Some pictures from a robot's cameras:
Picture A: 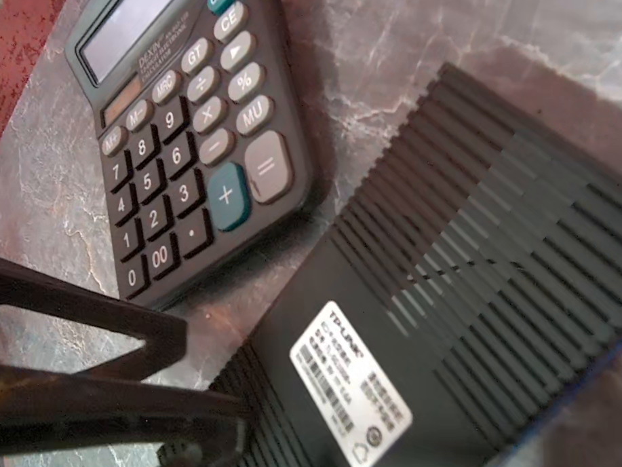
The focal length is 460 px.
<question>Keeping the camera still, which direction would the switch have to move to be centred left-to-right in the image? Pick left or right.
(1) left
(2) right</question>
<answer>1</answer>
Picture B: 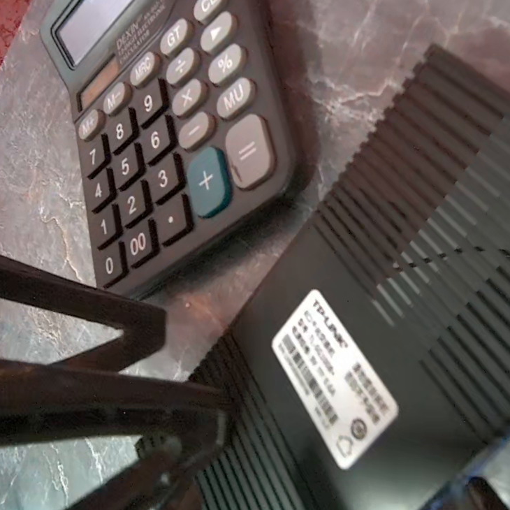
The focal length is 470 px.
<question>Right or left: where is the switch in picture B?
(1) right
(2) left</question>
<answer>1</answer>
